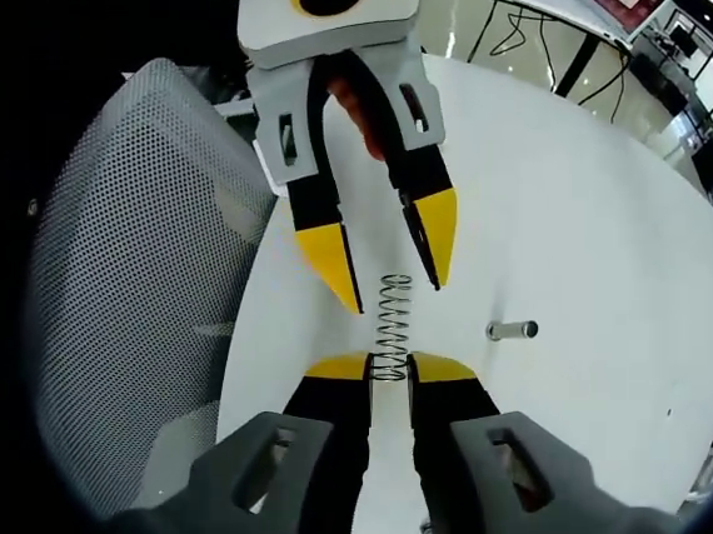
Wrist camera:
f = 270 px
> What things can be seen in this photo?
Two grippers with yellow tips, a coiled wire spring, a small metal cylinder, a white table, a grey mesh object and some cables.
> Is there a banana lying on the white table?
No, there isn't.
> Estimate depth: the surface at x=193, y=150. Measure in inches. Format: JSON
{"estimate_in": 6.6}
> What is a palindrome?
A palindrome is a word or phrase that reads the same forwards and backwards, such as "level".
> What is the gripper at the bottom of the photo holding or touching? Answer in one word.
Spring
